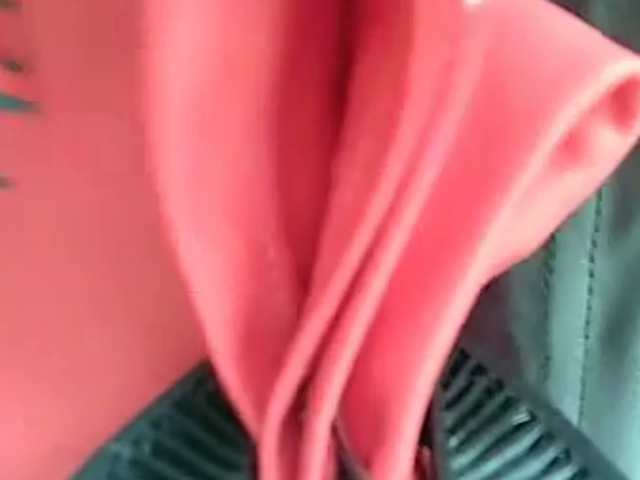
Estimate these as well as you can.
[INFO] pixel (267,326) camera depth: 111 millimeters.
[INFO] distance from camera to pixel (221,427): 105 millimeters.
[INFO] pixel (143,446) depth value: 101 millimeters.
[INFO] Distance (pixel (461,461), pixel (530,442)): 9 millimeters.
